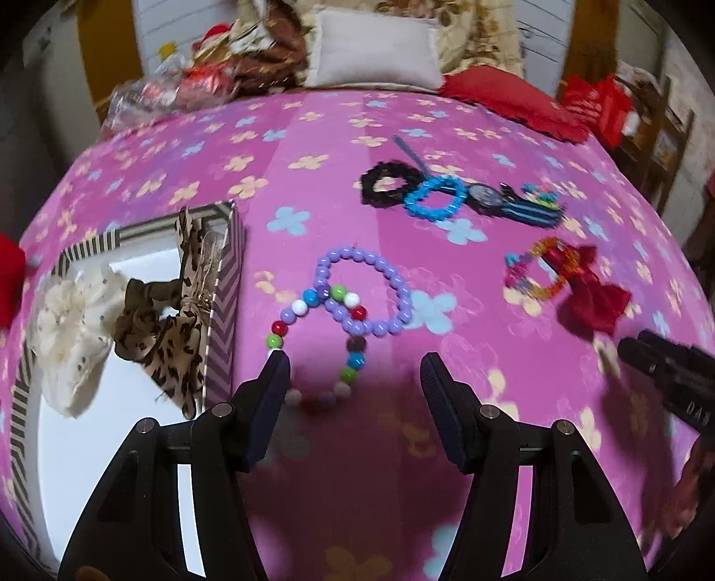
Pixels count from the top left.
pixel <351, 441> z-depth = 0.128 meters
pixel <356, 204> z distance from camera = 0.236 meters
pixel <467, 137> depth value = 0.348 meters
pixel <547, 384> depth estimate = 0.141 meters
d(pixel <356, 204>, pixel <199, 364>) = 0.182 meters
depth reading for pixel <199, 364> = 0.121 meters
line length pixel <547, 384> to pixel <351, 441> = 0.131 meters
